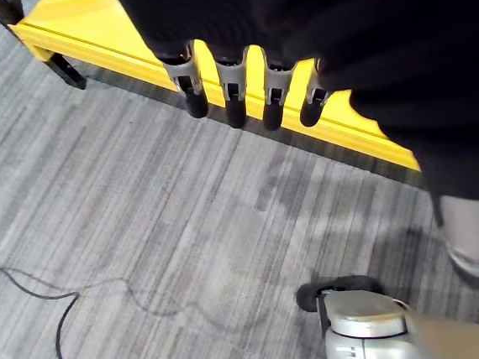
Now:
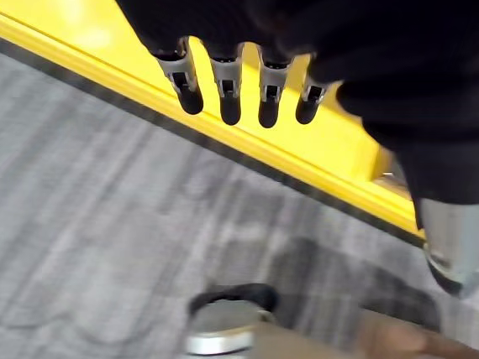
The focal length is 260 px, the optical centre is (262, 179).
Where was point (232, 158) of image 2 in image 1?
[315, 152]
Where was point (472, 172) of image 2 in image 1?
on the gripper
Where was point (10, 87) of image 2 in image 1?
[126, 114]
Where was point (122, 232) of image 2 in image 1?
[229, 229]
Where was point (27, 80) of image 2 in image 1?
[137, 105]
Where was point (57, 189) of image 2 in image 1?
[174, 195]
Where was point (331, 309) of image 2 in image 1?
[445, 298]
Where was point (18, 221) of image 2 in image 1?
[150, 225]
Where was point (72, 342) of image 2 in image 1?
[203, 324]
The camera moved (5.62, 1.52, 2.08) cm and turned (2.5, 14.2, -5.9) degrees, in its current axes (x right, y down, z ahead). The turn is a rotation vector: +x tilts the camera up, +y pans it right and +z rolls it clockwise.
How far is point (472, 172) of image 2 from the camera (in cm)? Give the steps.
In image 1: it moves with the camera, so can't triangulate
Estimated depth ≈ 6.4 cm
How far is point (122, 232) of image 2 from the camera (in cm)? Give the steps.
In image 1: (229, 229)
Lens distortion: small
Without the rotation = (229, 229) rotated by (-2.5, -14.2, 5.9) degrees = (153, 237)
Parallax in x = 153 − 122 = 31 px
Pixels from centre = 153 − 262 = -109 px
Depth = (focal length × move right − pixels from centre × move ahead) / parallax = (260 × 5.62 − (-109) × 2.08) / 31 = (1461.2 − (-226.72)) / 31 = 1687.92 / 31 = 54.4 cm
